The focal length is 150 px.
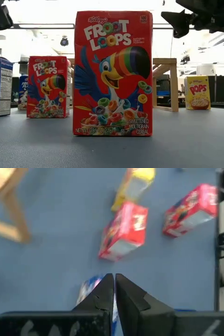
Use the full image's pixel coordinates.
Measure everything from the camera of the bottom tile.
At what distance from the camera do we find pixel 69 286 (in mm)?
299

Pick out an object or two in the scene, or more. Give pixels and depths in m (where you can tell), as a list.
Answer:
- blue box (90, 286)
- shelf leg (15, 217): 0.206 m

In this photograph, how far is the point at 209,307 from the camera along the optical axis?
0.400 m

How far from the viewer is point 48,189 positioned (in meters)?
0.345

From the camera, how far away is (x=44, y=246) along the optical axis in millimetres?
304

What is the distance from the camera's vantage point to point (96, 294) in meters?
0.072

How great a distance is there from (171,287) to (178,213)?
7.09 inches

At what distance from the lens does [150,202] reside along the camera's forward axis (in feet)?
1.437

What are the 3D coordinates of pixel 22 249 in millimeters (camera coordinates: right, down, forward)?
(-179, -4, 288)

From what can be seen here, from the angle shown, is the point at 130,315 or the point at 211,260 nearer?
the point at 130,315

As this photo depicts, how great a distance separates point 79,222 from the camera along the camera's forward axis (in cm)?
34.7

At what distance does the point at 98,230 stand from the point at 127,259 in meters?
0.097

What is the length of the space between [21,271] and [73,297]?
112 mm

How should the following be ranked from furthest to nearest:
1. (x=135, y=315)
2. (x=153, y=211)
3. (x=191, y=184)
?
(x=191, y=184), (x=153, y=211), (x=135, y=315)

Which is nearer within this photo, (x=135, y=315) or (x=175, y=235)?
(x=135, y=315)

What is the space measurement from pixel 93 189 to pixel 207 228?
14.48 inches

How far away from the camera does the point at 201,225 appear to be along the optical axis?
0.481 meters

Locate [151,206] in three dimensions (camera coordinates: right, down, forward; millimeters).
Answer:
(111, -129, 436)
